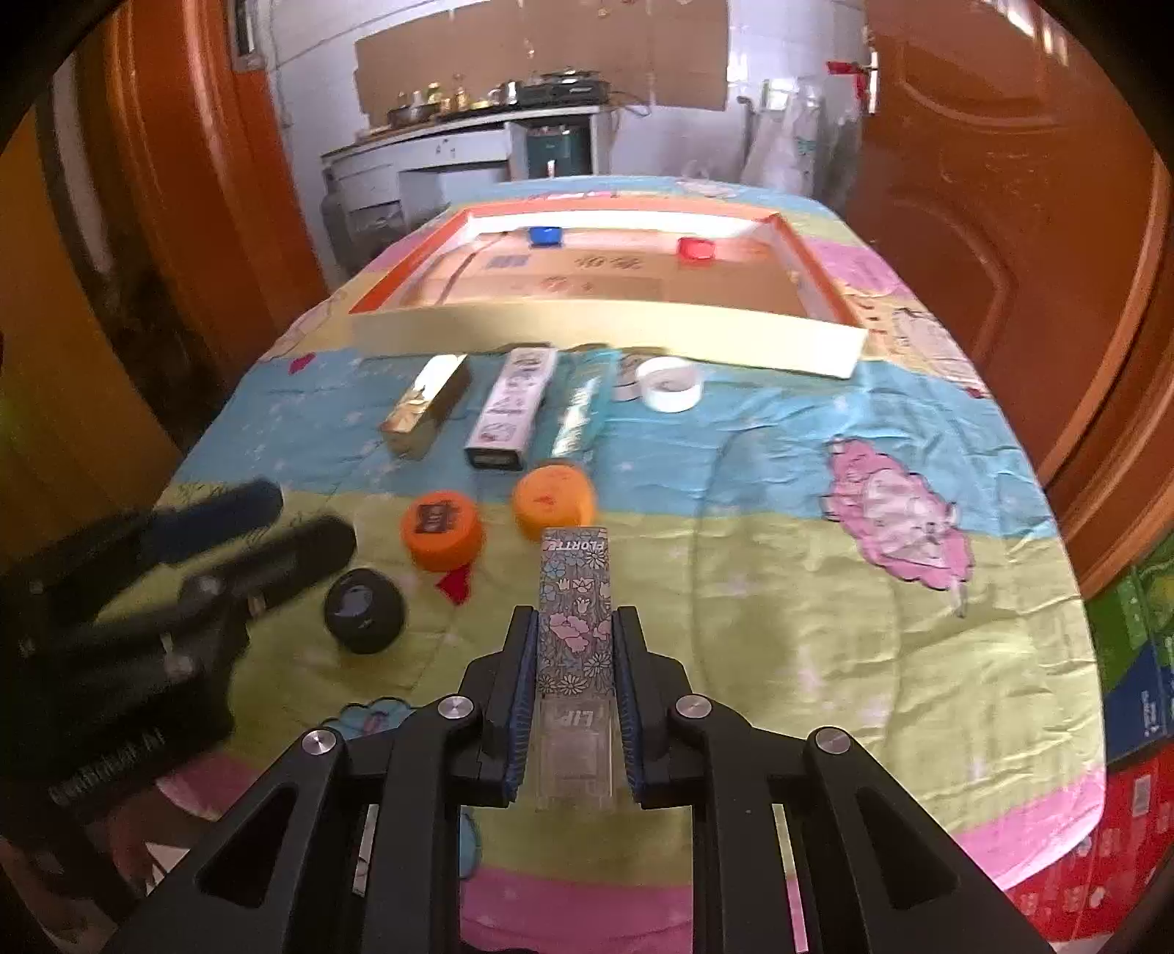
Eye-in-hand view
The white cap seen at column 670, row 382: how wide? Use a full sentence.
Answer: Edge to edge, the white cap seen at column 670, row 382 spans 30 mm.
